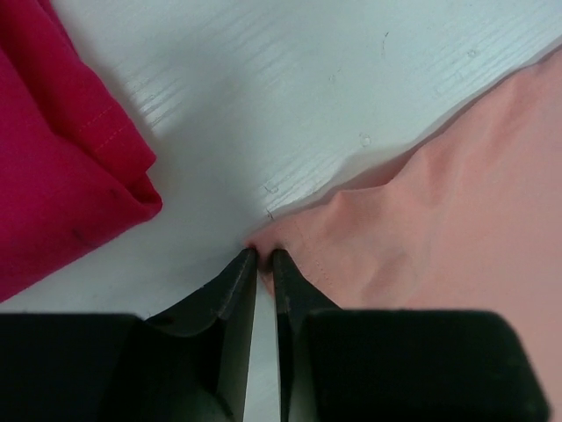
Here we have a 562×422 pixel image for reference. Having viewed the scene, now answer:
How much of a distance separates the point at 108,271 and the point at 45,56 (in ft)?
0.27

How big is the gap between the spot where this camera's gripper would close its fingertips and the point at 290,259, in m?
0.02

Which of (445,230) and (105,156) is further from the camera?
(445,230)

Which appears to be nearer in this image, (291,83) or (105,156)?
(105,156)

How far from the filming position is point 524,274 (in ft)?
0.60

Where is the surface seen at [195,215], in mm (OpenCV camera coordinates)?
(-33, 0, 139)

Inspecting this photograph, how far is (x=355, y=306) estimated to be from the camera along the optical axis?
170 mm

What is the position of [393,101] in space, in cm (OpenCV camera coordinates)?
(4.7, -4.6, 13.8)

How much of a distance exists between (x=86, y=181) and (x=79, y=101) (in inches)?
0.93

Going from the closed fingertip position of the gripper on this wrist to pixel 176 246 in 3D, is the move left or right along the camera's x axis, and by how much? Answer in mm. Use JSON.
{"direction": "left", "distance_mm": 36}

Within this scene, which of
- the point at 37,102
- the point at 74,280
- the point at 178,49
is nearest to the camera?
the point at 37,102

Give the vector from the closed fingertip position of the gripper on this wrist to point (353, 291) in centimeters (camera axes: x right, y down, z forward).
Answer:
(4.3, 2.0, 1.8)

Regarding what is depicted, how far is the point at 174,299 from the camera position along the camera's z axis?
14.9 cm

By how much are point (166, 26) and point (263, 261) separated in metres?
0.10

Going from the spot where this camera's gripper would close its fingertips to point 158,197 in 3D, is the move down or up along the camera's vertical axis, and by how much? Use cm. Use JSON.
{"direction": "up", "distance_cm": 2.4}

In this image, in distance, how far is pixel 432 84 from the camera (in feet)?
0.45

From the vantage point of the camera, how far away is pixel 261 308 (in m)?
0.16

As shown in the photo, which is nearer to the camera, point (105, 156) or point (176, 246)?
point (105, 156)

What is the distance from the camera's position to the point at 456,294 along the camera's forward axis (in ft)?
0.58

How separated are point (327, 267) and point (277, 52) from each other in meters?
0.09

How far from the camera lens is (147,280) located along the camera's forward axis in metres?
0.14

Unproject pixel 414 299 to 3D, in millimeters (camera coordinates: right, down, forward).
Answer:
(70, 42, 175)

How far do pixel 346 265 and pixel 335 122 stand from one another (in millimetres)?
66

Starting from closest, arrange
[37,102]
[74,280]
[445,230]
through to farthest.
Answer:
[37,102]
[74,280]
[445,230]

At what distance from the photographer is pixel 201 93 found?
12.4 cm

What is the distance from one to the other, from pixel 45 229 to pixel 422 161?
143 mm

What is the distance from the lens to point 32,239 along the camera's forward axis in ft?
0.34
